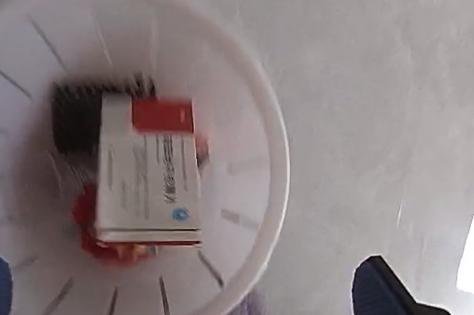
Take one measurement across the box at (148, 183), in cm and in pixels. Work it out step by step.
Actual size ≈ 13.0 cm
Endpoints: (147, 243), (150, 99)
Apparent size = √((150 − 147)² + (243 − 99)²) = 144 px
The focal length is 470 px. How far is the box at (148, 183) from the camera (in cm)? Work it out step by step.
Depth = focal length × actual size / apparent size = 470 × 13.0 / 144 = 42.4 cm
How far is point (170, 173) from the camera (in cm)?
41.0
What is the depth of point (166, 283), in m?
0.408
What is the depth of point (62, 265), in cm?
38.7
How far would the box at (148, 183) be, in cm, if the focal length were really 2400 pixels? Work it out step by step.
Depth = focal length × actual size / apparent size = 2400 × 13.0 / 144 = 216.7 cm
